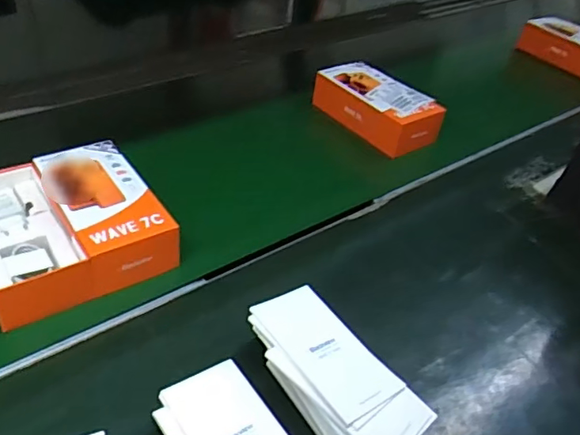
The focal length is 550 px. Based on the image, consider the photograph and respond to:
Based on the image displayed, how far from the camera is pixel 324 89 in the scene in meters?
0.82

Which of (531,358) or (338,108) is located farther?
(338,108)

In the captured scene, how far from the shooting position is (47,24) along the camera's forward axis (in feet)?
4.31

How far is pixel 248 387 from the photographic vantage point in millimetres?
433

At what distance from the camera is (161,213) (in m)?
0.54

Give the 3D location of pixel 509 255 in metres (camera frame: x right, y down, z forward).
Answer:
(0.252, 0.044, 0.649)

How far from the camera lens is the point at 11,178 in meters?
0.59

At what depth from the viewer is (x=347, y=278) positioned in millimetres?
585

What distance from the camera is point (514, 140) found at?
2.649 ft

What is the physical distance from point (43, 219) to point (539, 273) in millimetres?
550

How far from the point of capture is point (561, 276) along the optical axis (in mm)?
642

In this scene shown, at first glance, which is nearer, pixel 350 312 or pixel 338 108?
pixel 350 312

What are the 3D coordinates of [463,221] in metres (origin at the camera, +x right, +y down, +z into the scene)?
(0.208, 0.004, 0.673)

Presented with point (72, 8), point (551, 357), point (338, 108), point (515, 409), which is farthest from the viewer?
point (72, 8)

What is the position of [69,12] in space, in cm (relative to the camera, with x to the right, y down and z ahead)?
(-55.0, -51.2, 133.2)

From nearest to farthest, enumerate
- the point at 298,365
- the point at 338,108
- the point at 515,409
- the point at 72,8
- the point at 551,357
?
the point at 298,365
the point at 515,409
the point at 551,357
the point at 338,108
the point at 72,8

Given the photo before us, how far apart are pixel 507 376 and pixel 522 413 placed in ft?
0.11

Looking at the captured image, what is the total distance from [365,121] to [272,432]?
487 millimetres

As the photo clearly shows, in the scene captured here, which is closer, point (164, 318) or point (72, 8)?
point (164, 318)

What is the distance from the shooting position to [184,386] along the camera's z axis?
0.42 metres

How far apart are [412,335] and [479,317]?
0.07 metres

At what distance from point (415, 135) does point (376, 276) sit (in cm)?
24.5

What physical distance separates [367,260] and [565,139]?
0.37 metres
